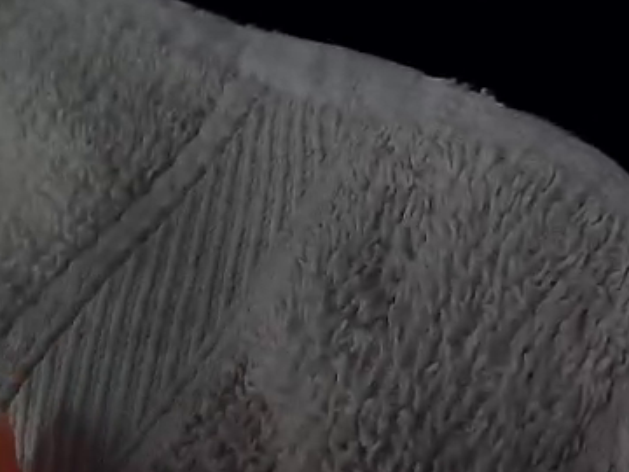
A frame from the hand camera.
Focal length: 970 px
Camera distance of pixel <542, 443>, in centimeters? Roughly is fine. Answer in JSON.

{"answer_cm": 10}

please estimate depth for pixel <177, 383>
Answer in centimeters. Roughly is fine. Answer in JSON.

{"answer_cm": 12}

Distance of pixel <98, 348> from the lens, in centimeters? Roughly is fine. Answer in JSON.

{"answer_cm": 13}

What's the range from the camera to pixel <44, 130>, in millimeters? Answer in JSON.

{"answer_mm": 139}

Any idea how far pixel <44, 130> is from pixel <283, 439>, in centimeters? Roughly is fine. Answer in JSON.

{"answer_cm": 6}

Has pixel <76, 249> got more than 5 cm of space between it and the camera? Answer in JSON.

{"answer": true}

